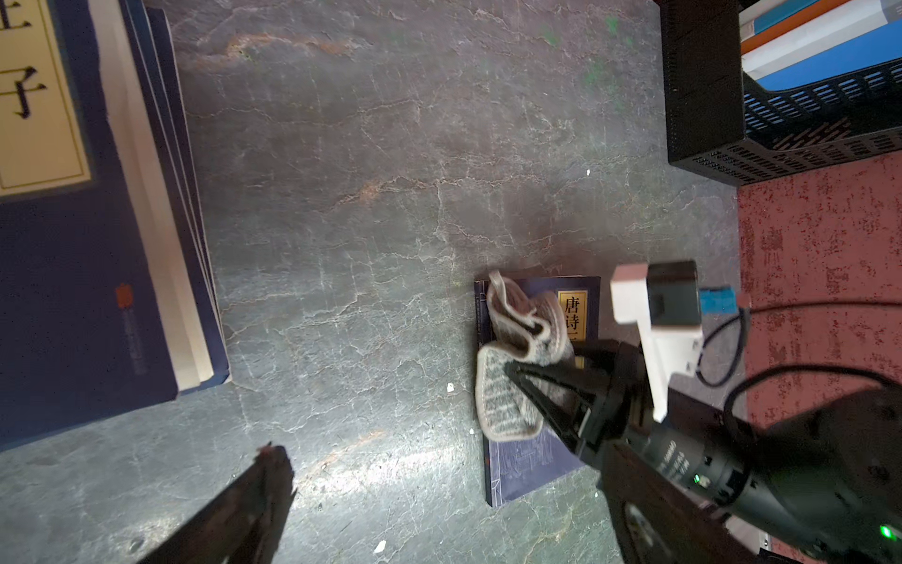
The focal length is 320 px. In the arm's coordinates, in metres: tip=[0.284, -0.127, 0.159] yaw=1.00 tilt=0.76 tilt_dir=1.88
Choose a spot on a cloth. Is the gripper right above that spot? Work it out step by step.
Cloth: at (503, 408)
Going straight down, the gripper lands at: (338, 374)
Error right in the image: about 0.139 m
Error up in the image: about -0.039 m
Image right, in the arm's axes = (cos(yaw), sin(yaw)) = (cos(1.00), sin(1.00)) = (0.540, 0.841)
Image up, in the arm's axes = (-sin(yaw), cos(yaw)) = (-0.841, 0.540)
Move = error right * image right + error up * image up = 0.139 * (0.540, 0.841) + (-0.039) * (-0.841, 0.540) = (0.108, 0.096) m
Target = tip + move = (0.284, -0.127) + (0.108, 0.096) = (0.392, -0.031) m
Distance to move = sqrt(0.108^2 + 0.096^2) = 0.144 m
Lined up (within 0.02 m)? 0.144 >= 0.02, so no
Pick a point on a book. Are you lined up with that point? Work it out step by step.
Book: at (530, 468)
Going straight down, the gripper lands at: (338, 374)
Error right in the image: about 0.173 m
Error up in the image: about -0.096 m
Image right, in the arm's axes = (cos(yaw), sin(yaw)) = (cos(1.00), sin(1.00)) = (0.540, 0.841)
Image up, in the arm's axes = (-sin(yaw), cos(yaw)) = (-0.841, 0.540)
Move = error right * image right + error up * image up = 0.173 * (0.540, 0.841) + (-0.096) * (-0.841, 0.540) = (0.174, 0.094) m
Target = tip + move = (0.284, -0.127) + (0.174, 0.094) = (0.458, -0.033) m
Distance to move = sqrt(0.174^2 + 0.094^2) = 0.198 m
Lined up (within 0.02 m)? 0.198 >= 0.02, so no
